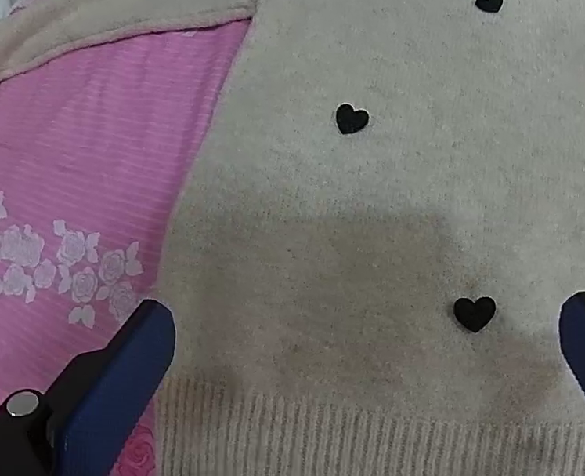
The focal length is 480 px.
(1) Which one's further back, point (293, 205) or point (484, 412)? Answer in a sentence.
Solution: Point (293, 205) sits farther back.
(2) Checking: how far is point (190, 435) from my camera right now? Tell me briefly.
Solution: 8.8 inches, roughly.
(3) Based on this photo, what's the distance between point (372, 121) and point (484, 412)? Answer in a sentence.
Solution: The distance is about 6.5 inches.
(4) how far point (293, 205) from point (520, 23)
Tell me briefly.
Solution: About 7.4 inches apart.
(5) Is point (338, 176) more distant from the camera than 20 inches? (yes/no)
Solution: no
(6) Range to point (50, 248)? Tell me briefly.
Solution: Approximately 12.0 inches.
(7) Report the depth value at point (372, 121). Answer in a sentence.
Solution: The camera is 10.3 inches from point (372, 121).
